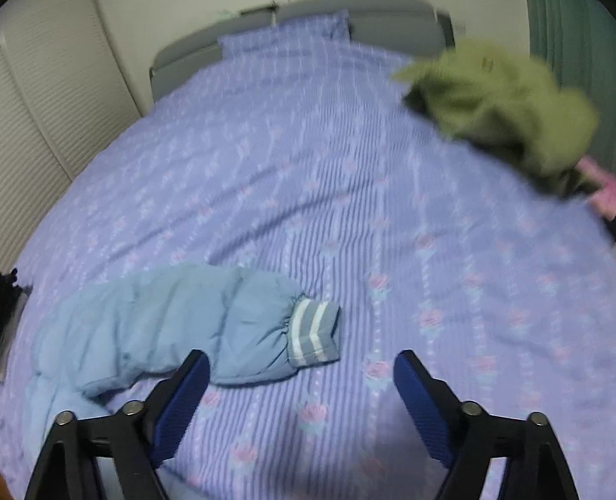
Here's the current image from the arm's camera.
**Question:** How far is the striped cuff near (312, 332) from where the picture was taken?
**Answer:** approximately 222 mm

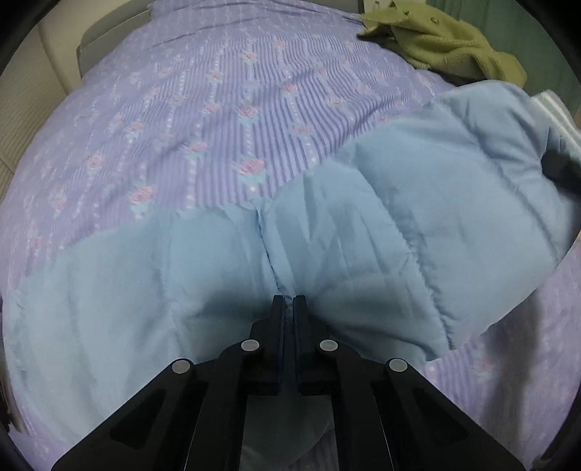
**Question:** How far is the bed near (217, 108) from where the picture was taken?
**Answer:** approximately 216 mm

